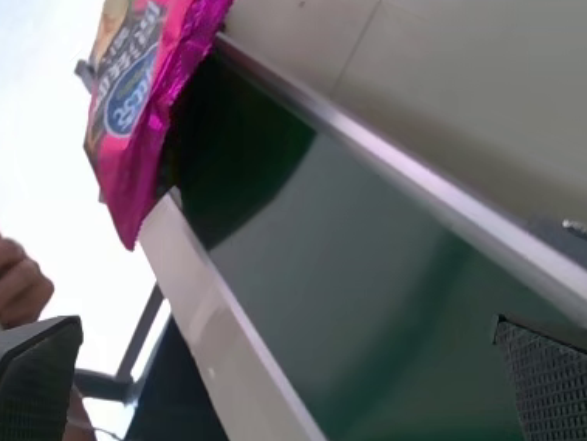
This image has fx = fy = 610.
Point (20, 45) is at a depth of 0.90 metres.
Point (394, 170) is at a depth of 0.21 metres.
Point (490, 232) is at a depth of 0.17 metres.
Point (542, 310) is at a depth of 0.15 metres.
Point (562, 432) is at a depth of 0.09 metres.
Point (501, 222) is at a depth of 0.17 metres.
